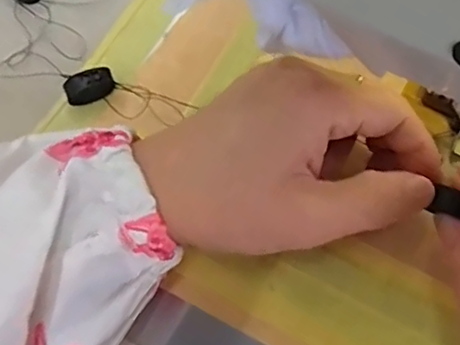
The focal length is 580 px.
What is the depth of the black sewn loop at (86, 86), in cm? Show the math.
Edge pixels: (65, 94), (113, 77)
Actual size ≈ 2.3 cm
Apparent size = sqrt((113 - 65)^2 + (94 - 77)^2) = 51 px
Distance from the camera = focal length * actual size / apparent size = 580 * 2.3 / 51 = 26.2 cm
